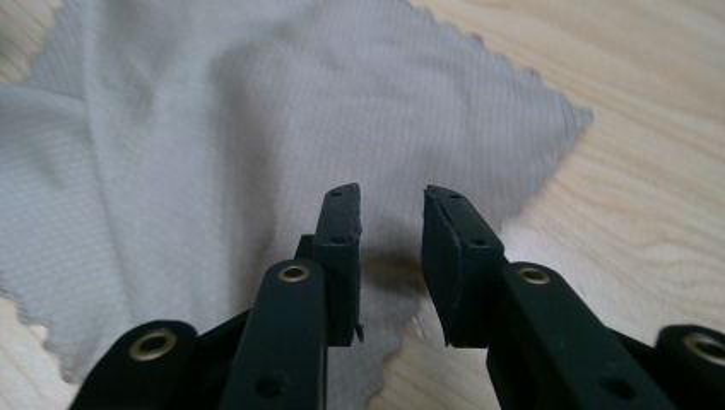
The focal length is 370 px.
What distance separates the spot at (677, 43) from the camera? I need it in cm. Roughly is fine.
Close to 17 centimeters.
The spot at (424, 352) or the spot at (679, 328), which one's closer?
The spot at (679, 328) is in front.
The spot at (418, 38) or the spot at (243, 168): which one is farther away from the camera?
the spot at (418, 38)
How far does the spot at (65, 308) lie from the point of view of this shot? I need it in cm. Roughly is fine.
I'd say 12 centimeters.
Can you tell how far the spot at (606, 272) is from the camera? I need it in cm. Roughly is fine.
It's 13 centimeters away.
